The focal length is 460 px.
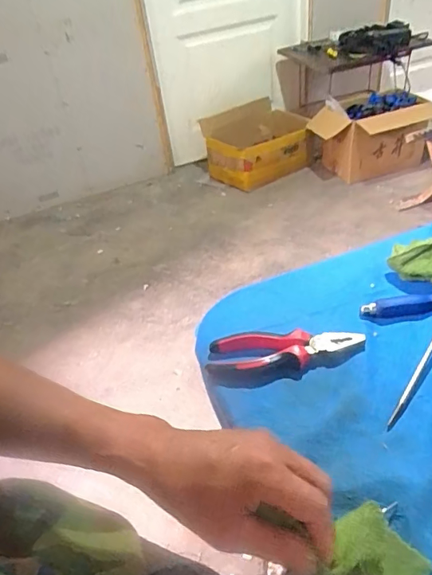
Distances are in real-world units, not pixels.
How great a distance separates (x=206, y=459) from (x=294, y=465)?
59mm

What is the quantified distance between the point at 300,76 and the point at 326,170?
0.469 metres

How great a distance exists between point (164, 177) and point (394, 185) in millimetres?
1067

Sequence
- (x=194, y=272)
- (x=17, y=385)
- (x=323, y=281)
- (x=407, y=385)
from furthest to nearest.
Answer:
(x=194, y=272), (x=323, y=281), (x=407, y=385), (x=17, y=385)

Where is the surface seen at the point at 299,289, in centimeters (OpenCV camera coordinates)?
(10.4, 0.3, 57.7)

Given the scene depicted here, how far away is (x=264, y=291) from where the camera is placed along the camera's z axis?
58.4 cm

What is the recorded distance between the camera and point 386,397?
1.405ft

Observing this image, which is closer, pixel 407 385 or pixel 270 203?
pixel 407 385

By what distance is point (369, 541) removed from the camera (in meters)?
0.305

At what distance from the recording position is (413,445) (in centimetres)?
38.9

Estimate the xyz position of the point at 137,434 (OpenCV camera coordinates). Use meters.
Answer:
(-0.057, 0.107, 0.328)

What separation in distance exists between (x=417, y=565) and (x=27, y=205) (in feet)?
7.526

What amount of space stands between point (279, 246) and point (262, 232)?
0.110 m

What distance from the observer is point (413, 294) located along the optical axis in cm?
53.2

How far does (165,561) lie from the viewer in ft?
1.296

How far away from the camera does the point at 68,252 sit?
1.935 m

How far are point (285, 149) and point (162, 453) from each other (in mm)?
2076

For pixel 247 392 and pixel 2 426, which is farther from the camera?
pixel 247 392

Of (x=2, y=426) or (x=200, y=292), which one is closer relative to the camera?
(x=2, y=426)

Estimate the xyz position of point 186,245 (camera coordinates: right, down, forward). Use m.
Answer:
(-0.125, -0.173, 1.947)

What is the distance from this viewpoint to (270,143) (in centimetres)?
221.0

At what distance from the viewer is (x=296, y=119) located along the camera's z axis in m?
2.285

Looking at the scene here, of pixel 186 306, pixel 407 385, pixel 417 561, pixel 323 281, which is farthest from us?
pixel 186 306
